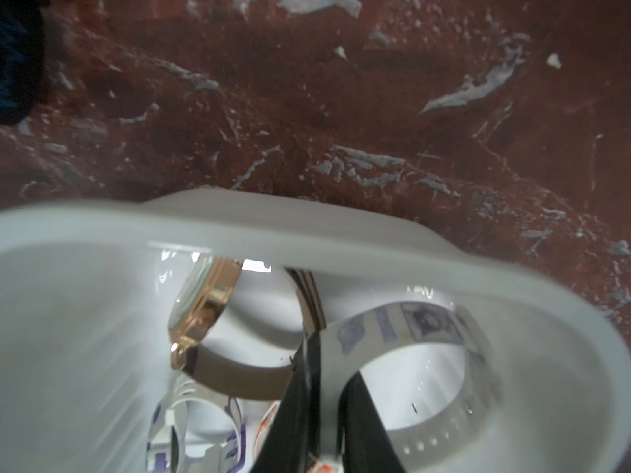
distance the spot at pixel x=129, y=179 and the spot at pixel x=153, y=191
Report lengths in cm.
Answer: Around 1 centimeter.
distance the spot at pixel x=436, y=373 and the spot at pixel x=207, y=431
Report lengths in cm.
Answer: Around 13 centimeters.
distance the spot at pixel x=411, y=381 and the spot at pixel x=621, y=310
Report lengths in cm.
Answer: Around 11 centimeters.
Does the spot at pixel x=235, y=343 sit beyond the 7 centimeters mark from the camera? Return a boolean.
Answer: True
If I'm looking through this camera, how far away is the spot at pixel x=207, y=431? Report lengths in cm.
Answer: Around 15 centimeters.
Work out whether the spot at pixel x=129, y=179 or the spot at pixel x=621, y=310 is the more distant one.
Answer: The spot at pixel x=621, y=310.
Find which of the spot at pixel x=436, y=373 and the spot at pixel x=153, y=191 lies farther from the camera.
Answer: The spot at pixel x=436, y=373.
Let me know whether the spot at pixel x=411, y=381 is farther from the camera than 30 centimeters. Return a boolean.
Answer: False
